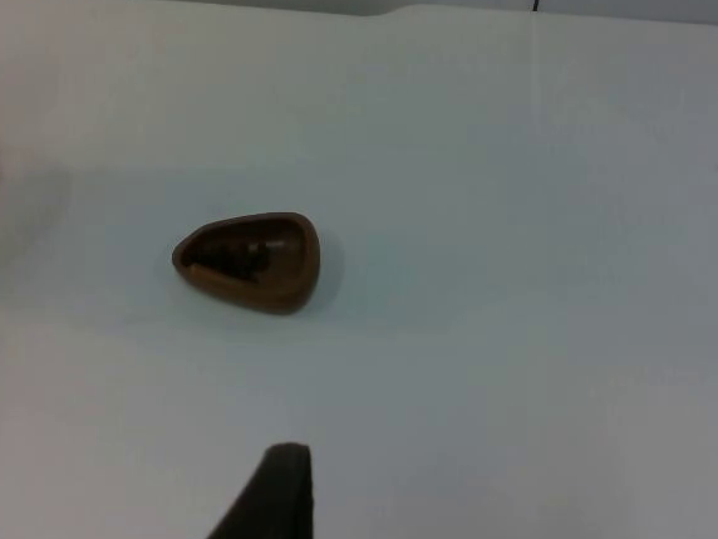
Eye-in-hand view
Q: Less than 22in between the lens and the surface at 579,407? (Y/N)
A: Y.
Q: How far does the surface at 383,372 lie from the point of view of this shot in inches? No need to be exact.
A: 18in.
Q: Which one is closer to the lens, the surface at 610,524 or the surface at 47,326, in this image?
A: The surface at 610,524.
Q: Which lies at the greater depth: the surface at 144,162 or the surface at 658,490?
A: The surface at 144,162.
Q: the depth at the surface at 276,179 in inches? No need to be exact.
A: 23in.
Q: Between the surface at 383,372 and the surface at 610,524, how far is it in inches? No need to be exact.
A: 6in.
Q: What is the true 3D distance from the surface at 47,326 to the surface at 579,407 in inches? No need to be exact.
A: 13in.
